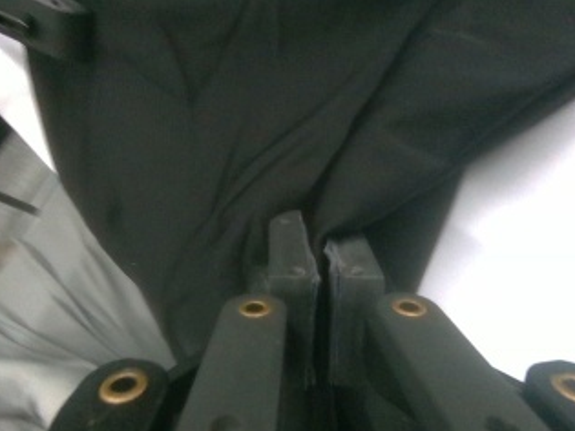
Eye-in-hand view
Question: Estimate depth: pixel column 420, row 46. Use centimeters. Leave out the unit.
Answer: 12.6

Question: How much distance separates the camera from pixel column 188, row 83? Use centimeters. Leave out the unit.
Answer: 16.2

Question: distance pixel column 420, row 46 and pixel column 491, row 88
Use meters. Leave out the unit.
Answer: 0.031

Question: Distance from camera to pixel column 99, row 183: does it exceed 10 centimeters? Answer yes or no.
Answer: Yes

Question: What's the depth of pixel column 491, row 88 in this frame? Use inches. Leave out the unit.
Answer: 4.1

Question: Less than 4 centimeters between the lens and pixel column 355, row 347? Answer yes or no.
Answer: No

